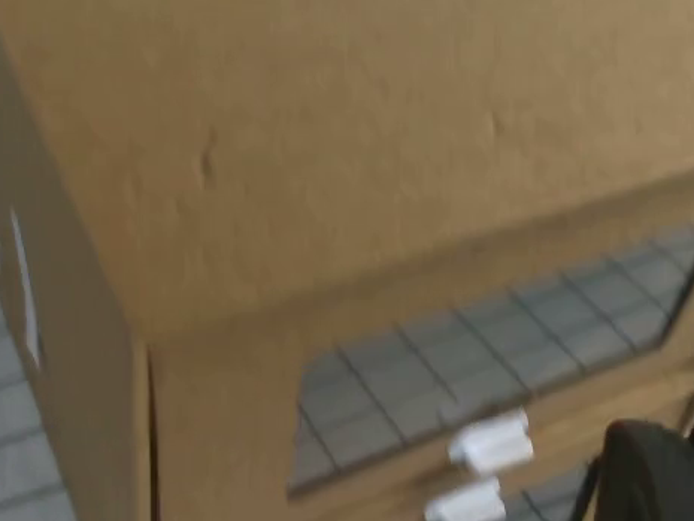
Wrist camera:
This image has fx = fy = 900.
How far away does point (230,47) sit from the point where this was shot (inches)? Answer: Approx. 13.1 in
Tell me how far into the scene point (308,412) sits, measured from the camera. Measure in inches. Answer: Approx. 11.8 in
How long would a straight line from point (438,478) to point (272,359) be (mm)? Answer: Approx. 132 mm
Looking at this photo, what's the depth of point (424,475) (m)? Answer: Approx. 0.365 m
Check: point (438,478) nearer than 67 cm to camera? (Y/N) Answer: Y
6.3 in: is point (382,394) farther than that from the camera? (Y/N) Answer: Y
